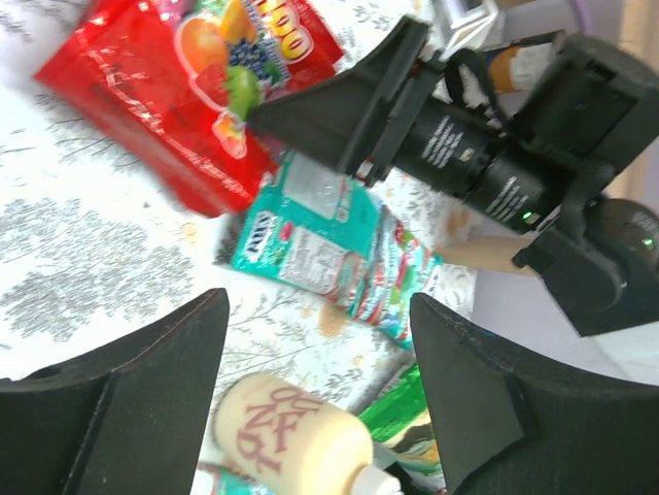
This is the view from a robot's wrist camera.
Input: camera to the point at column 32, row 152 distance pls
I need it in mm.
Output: Maybe 229 mm.
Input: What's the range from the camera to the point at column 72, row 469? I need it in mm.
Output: Roughly 63 mm.
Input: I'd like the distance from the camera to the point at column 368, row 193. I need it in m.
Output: Its depth is about 0.423 m.
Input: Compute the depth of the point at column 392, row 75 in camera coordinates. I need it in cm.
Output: About 23.4 cm from the camera.
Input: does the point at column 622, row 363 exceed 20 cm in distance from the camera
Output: Yes.
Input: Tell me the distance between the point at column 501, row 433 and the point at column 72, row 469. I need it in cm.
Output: Somewhere around 7.4 cm.
